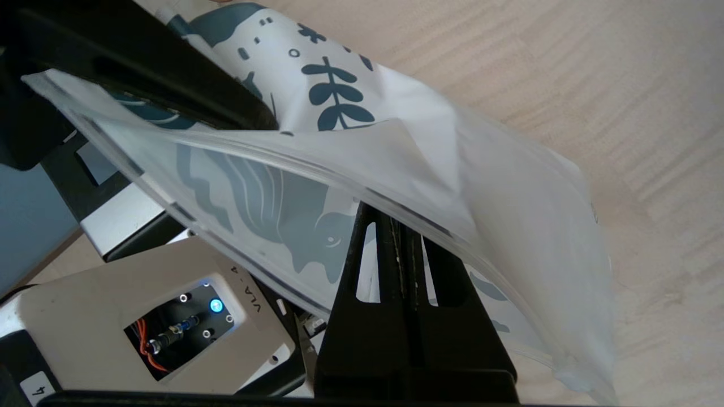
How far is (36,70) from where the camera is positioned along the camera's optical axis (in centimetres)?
12.5

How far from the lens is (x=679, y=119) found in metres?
0.20

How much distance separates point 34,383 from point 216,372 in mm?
138

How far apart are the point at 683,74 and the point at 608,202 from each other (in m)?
0.08

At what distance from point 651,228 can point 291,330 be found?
39.8 centimetres

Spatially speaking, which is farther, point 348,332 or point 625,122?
point 625,122

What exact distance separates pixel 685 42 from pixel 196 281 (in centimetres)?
42.3

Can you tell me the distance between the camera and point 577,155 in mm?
211

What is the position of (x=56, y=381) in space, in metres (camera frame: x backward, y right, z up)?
(-0.207, -0.176, -0.101)

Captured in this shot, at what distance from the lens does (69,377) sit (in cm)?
21.3

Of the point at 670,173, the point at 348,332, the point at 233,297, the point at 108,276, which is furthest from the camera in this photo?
the point at 233,297

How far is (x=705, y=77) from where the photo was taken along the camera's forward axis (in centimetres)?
19.7

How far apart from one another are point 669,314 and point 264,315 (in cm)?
38.2

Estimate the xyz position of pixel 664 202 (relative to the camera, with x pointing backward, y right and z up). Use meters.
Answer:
(-0.202, 0.169, 0.001)

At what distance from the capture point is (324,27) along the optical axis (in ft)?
0.79

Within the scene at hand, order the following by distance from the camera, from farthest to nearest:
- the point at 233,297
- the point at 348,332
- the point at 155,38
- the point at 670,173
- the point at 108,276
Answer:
the point at 233,297 > the point at 108,276 > the point at 670,173 > the point at 155,38 > the point at 348,332

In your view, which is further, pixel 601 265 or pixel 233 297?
pixel 233 297

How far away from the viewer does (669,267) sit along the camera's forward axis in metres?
0.20

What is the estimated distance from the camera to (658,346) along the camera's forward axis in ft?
0.67

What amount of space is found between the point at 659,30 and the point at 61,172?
2.099 feet

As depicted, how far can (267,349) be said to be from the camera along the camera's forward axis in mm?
406

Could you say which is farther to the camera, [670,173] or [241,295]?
[241,295]

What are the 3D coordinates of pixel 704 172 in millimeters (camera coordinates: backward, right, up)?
(-198, 187, 17)
